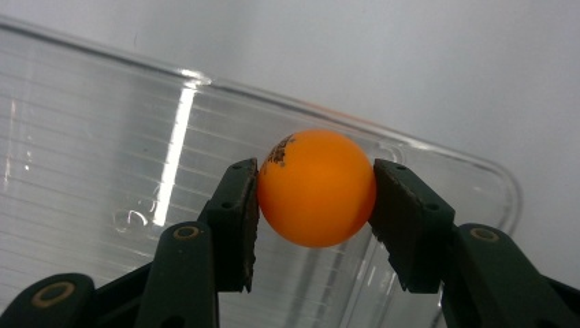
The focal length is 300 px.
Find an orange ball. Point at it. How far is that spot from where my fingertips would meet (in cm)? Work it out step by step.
Where the fingertips would meet: at (315, 183), depth ≈ 11.4 cm
Orange ball: at (316, 187), depth ≈ 7.5 cm
Forward = object depth - fingertip depth = 7.5 - 11.4 = -3.9 cm
Right of the fingertips ≈ -0.3 cm
Down from the fingertips ≈ -0.1 cm
Distance = sqrt(forward^2 + right^2 + down^2) = sqrt((-3.9)^2 + (-0.3)^2 + (-0.1)^2) = 3.9 cm
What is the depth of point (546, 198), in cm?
15.3
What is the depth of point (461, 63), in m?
0.143
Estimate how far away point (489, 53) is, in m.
0.142
